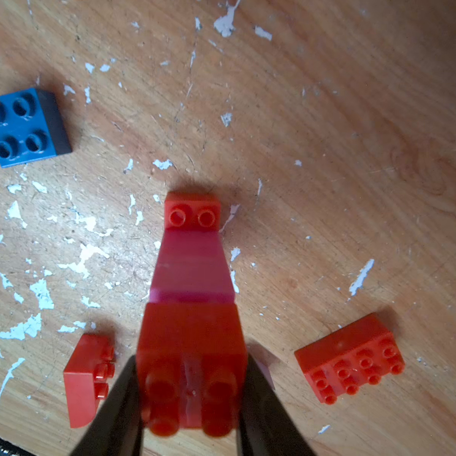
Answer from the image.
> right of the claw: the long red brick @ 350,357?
yes
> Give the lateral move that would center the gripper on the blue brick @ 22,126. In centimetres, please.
left 8.7 centimetres
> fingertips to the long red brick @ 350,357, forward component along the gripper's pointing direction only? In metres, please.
about 0.057 metres
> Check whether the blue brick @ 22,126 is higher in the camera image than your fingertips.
yes
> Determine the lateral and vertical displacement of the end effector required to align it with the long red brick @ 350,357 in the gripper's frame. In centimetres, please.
right 10.9 centimetres and down 6.8 centimetres
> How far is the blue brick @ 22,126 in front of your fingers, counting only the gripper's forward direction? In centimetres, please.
about 7.5 centimetres
